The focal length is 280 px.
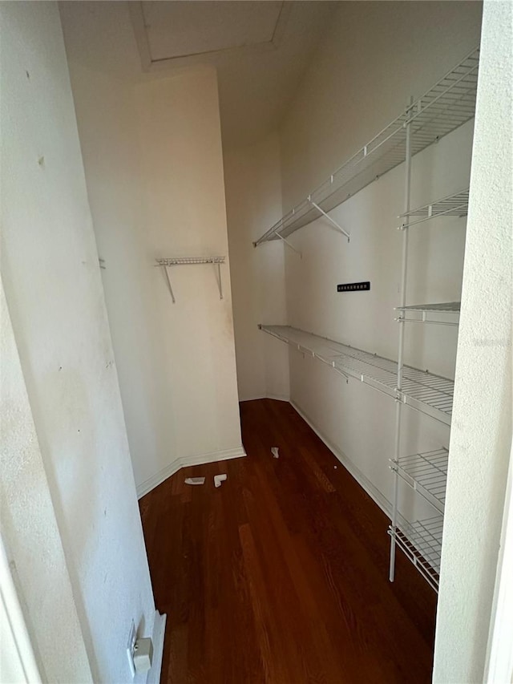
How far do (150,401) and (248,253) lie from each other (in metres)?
2.06

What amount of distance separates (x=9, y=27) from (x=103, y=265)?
121 centimetres

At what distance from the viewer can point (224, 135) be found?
2.91 m

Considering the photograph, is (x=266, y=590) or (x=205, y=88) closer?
(x=266, y=590)

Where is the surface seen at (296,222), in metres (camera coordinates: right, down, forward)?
(0.36, -1.07, 2.50)

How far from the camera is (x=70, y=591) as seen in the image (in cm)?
56

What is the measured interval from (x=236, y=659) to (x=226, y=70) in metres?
3.31

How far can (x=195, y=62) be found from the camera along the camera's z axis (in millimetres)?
1835

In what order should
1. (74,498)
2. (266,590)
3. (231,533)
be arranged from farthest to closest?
(231,533) > (266,590) > (74,498)

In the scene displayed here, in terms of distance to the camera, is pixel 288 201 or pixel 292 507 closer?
pixel 292 507

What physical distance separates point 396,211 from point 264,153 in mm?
2264

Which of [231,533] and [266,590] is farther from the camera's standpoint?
[231,533]

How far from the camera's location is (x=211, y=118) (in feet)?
6.50

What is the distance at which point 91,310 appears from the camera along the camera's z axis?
879 millimetres

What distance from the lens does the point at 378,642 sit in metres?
1.12

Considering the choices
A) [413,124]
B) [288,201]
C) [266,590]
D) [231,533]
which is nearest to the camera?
[413,124]

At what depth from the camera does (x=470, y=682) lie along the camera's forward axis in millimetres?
570

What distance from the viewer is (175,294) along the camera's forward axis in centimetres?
212

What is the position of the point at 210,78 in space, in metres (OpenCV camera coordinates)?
(-0.32, -1.81, 1.93)

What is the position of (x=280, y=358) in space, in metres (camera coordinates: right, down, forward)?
(0.30, 0.20, 3.52)

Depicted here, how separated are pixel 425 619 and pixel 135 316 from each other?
86.0 inches

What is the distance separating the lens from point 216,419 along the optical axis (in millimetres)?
2377

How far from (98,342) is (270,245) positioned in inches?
106
